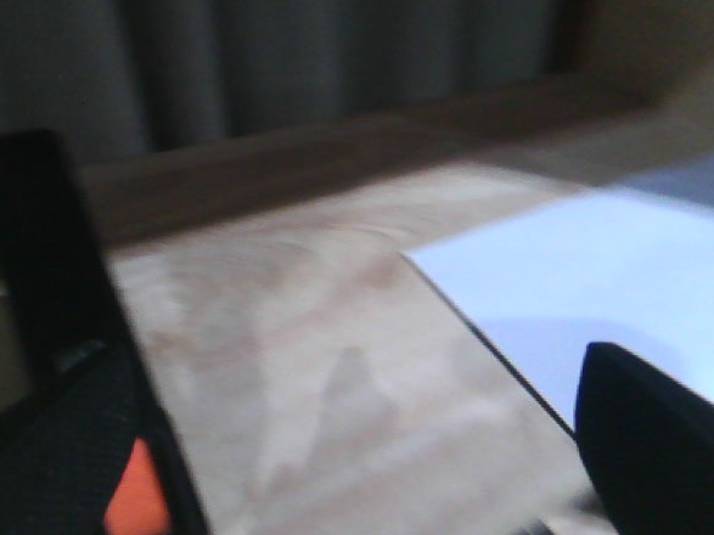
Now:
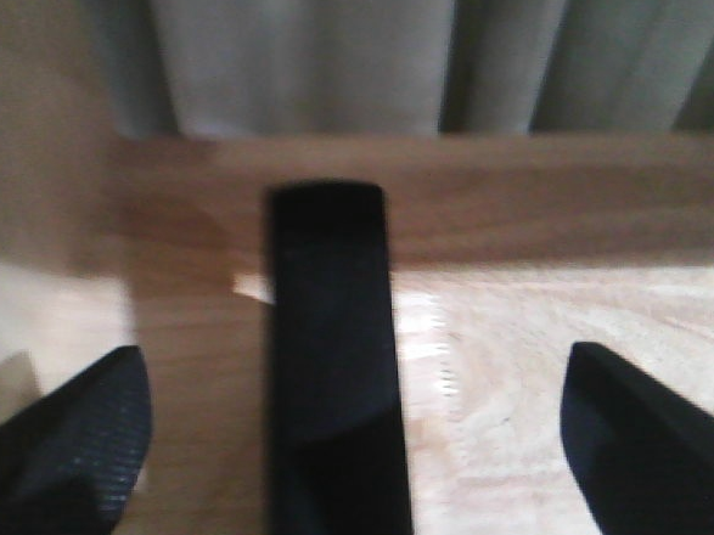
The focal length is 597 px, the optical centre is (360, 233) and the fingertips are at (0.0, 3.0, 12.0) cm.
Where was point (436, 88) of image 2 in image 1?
[132, 122]
